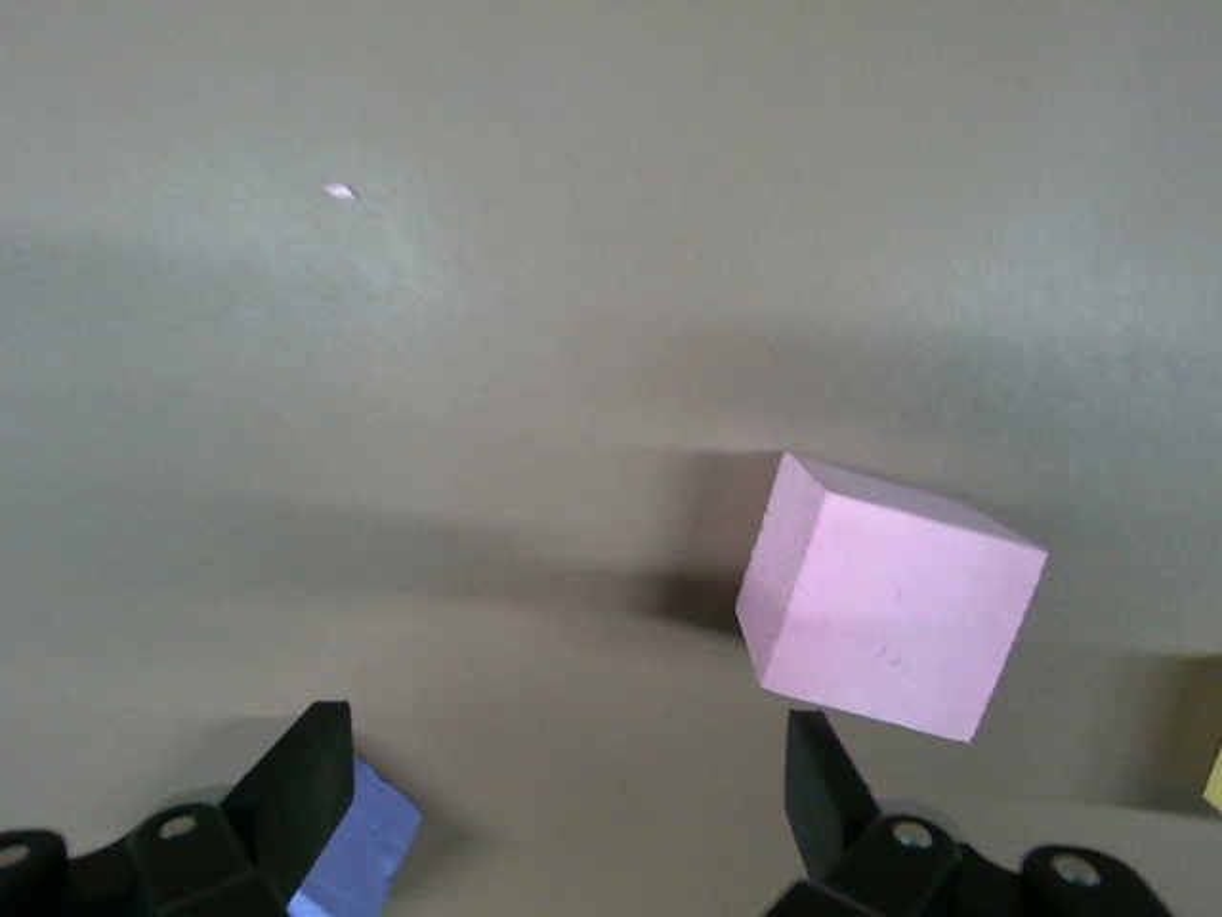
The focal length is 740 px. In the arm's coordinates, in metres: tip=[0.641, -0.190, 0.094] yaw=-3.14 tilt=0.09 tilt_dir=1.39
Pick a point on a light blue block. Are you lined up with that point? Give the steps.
Light blue block: at (350, 879)
Going straight down, the gripper lands at: (592, 591)
Error right in the image ≈ -0.078 m
Error up in the image ≈ -0.082 m
Image right, in the arm's axes = (cos(yaw), sin(yaw)) = (cos(-3.14), sin(-3.14)) = (-1.000, -0.002)
Image up, in the arm's axes = (-sin(yaw), cos(yaw)) = (0.002, -1.000)
Move = error right × image right + error up × image up = -0.078 × (-1.000, -0.002) + (-0.082) × (0.002, -1.000) = (0.078, 0.082) m
Goal = tip + move = (0.641, -0.190) + (0.078, 0.082) = (0.719, -0.108) m
Length of the move = √(0.078² + 0.082²) = 0.113 m
Lined up (within 0.02 m)? 0.113 ≥ 0.02, so no
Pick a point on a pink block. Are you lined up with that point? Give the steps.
Pink block: at (884, 597)
Going straight down, the gripper lands at: (592, 591)
Error right in the image ≈ 0.083 m
Error up in the image ≈ 0.018 m
Image right, in the arm's axes = (cos(yaw), sin(yaw)) = (cos(-3.14), sin(-3.14)) = (-1.000, -0.002)
Image up, in the arm's axes = (-sin(yaw), cos(yaw)) = (0.002, -1.000)
Move = error right × image right + error up × image up = 0.083 × (-1.000, -0.002) + 0.018 × (0.002, -1.000) = (-0.083, -0.018) m
Goal = tip + move = (0.641, -0.190) + (-0.083, -0.018) = (0.558, -0.208) m
Length of the move = √((-0.083)² + (-0.018)²) = 0.085 m
Lined up (within 0.02 m)? 0.085 ≥ 0.02, so no
